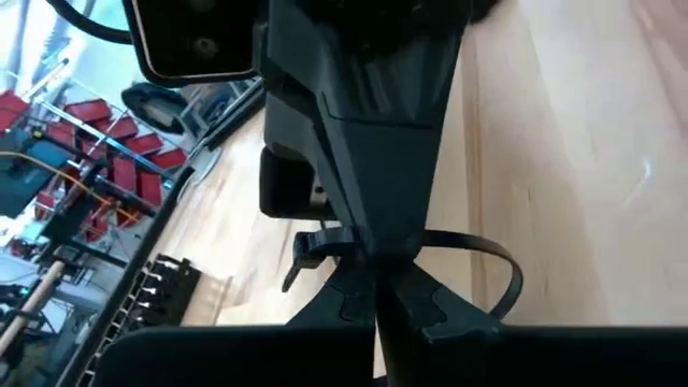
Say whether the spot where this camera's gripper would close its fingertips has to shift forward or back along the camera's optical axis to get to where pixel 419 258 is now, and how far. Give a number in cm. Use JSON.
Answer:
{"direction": "forward", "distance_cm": 6.1}

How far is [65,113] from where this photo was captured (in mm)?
3256

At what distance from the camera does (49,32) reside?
3150mm

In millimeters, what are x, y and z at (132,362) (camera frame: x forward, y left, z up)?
(35, 22, -17)

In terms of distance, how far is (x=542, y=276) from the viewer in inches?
4.93

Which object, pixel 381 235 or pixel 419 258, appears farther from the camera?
pixel 419 258

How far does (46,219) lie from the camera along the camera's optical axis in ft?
8.48

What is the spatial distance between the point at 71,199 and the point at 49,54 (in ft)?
5.04

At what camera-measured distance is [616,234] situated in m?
0.12

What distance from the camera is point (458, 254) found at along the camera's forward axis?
15.6cm

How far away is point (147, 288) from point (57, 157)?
9.743 feet

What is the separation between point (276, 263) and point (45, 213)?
126.81 inches

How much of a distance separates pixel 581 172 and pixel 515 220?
0.03m

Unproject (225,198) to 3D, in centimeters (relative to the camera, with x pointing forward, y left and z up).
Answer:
(46.1, 16.1, -0.2)

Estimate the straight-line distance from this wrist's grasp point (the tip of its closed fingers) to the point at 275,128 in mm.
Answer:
70

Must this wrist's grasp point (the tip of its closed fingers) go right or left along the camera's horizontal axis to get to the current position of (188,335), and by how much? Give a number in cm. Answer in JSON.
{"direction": "left", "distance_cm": 2.6}

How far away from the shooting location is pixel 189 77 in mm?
141

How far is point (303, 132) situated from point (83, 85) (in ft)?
14.14

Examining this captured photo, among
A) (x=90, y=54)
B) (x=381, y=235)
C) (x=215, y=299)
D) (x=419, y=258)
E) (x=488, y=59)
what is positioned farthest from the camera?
(x=90, y=54)

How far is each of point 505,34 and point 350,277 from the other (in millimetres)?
211

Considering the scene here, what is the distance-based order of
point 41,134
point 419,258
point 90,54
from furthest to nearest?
point 90,54, point 41,134, point 419,258

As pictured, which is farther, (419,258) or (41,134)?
(41,134)

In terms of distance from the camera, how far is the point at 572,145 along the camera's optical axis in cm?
14.5

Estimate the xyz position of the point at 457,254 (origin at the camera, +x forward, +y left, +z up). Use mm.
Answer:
(156, -50, -26)

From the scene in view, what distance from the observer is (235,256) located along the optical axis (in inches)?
13.02

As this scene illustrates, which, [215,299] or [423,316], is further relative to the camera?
[215,299]

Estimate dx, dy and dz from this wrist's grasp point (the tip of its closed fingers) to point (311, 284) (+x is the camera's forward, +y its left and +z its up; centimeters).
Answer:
(11.3, 3.3, -3.7)
